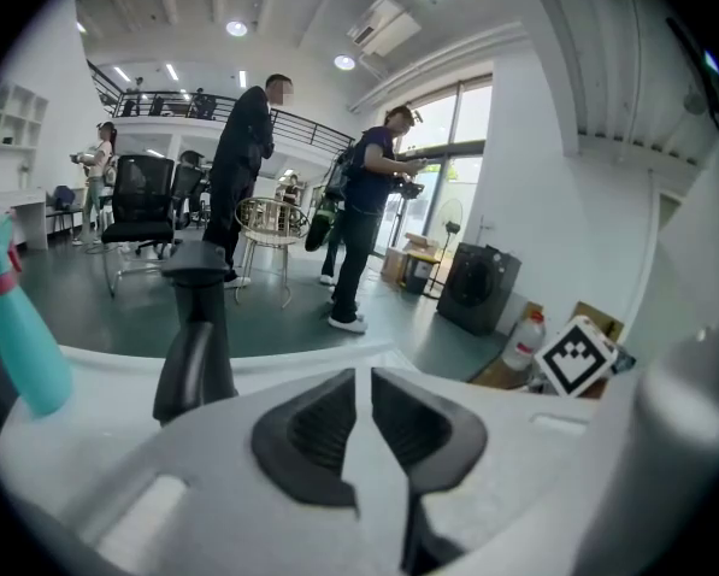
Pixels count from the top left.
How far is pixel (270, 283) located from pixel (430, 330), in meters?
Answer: Approx. 1.486 meters
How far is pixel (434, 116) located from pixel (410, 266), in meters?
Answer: Approx. 3.576 meters
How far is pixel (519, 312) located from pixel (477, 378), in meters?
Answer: Approx. 1.144 meters
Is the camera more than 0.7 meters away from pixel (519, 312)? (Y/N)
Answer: Y
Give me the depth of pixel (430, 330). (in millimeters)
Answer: Approx. 1540 millimeters
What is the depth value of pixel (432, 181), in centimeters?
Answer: Approx. 306.7 centimeters
